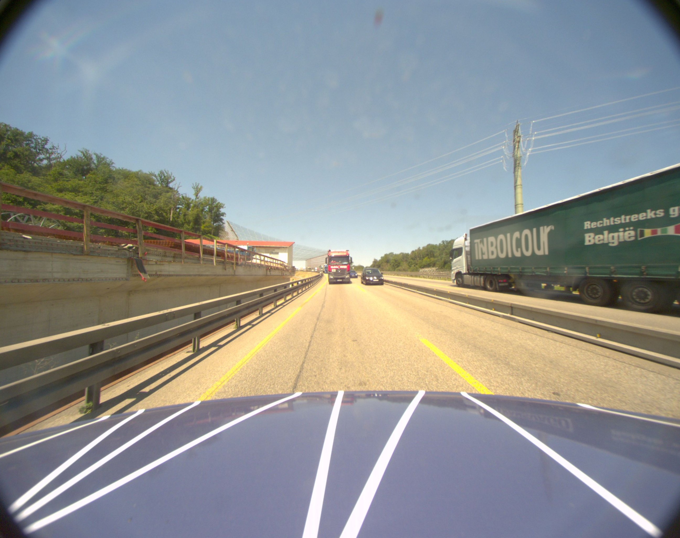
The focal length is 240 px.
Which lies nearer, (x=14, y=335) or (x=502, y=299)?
(x=14, y=335)

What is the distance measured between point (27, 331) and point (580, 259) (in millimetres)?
18148

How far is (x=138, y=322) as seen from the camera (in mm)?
11039

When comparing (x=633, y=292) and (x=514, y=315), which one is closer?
(x=514, y=315)

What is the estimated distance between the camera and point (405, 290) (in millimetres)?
17315

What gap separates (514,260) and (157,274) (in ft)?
56.4

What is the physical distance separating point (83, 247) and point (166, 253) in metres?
3.68

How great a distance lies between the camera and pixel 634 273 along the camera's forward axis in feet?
23.7

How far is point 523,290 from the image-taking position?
488 inches

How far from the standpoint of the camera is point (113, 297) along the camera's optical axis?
9.82 metres

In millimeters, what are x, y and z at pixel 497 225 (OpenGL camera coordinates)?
(8734, 2583, -13339)

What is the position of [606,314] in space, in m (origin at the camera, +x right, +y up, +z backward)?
(8.51, -1.38, -7.66)

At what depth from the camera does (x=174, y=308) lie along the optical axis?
533 inches

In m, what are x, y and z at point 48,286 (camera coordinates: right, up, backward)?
(-8.12, -0.42, -6.62)

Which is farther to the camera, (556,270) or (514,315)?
(556,270)

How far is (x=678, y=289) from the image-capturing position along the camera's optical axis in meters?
6.32

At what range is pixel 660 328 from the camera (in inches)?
233

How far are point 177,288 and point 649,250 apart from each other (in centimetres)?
1938

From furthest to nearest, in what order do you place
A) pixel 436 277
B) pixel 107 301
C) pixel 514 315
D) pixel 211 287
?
pixel 436 277 > pixel 211 287 > pixel 107 301 > pixel 514 315

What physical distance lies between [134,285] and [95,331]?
6.61 feet

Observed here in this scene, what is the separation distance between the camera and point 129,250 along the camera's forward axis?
30.5 feet

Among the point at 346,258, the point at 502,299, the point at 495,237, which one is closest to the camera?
the point at 502,299

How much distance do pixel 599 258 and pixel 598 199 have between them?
2.00 m
